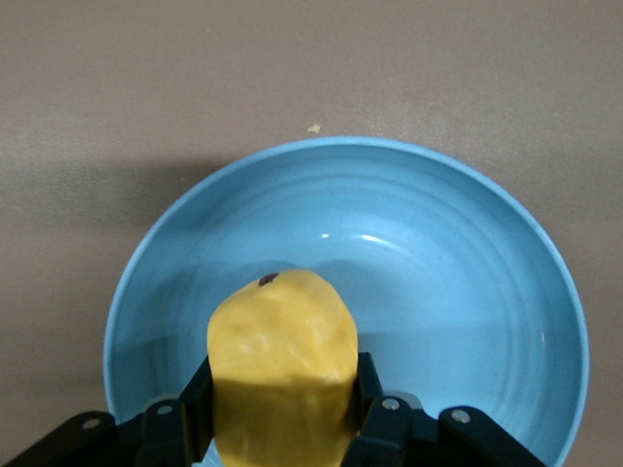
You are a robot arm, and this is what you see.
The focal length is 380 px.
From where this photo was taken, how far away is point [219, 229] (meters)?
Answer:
0.156 m
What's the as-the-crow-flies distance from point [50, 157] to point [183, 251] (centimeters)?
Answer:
7.5 cm
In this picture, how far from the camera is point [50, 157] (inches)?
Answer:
6.5 in
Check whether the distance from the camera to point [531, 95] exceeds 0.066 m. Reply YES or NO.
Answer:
YES
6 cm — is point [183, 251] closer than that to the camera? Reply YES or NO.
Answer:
NO
